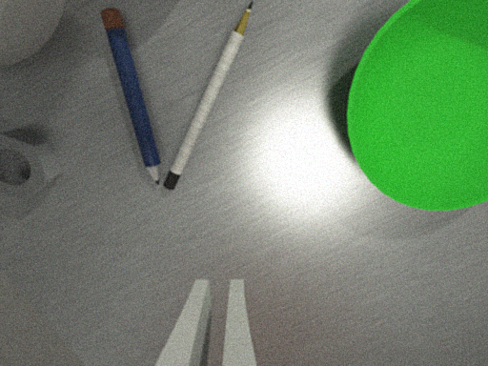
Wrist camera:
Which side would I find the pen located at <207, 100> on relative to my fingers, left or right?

Confirmed: left.

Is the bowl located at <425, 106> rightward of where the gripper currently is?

Yes

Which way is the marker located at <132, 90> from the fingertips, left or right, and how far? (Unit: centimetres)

Around 6.1 cm left.

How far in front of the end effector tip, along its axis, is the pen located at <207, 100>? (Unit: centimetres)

Something like 11.2 cm.

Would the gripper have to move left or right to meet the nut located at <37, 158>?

For the nut located at <37, 158>, it's left.

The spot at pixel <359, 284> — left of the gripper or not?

No

